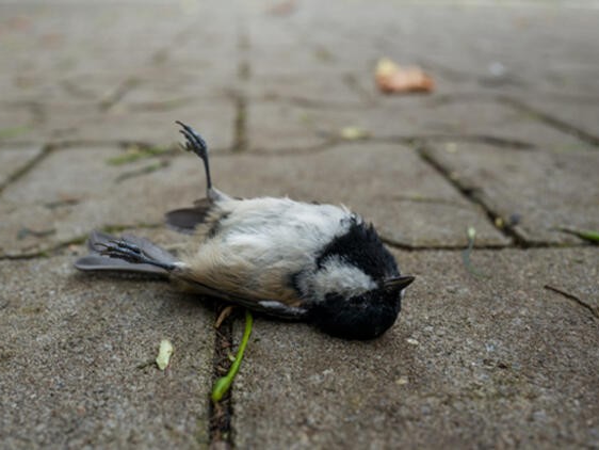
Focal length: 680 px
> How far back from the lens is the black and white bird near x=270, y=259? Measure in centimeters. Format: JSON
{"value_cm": 22.4}
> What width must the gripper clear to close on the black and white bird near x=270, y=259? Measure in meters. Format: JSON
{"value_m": 0.038}
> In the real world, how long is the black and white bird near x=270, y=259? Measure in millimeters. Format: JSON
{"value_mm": 105}
